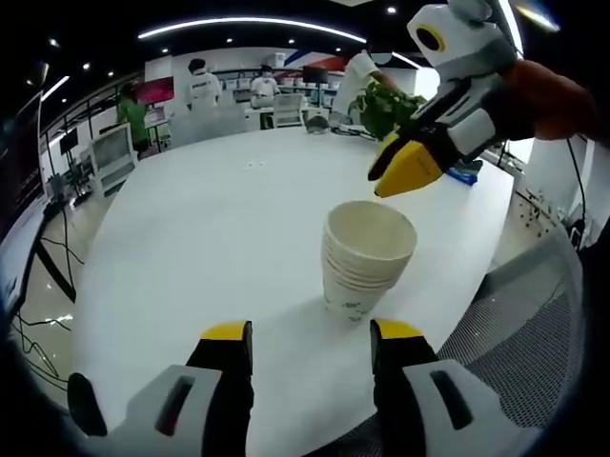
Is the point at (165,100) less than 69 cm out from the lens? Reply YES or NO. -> NO
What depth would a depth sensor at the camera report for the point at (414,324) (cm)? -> Around 20 cm.
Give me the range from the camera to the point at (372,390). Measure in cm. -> 14 cm, roughly.
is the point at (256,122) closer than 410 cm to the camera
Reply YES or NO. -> YES
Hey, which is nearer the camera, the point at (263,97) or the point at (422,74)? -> The point at (263,97) is nearer the lens.
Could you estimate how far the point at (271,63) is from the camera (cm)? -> The depth is 358 cm.
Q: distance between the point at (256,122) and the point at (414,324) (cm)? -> I get 285 cm.
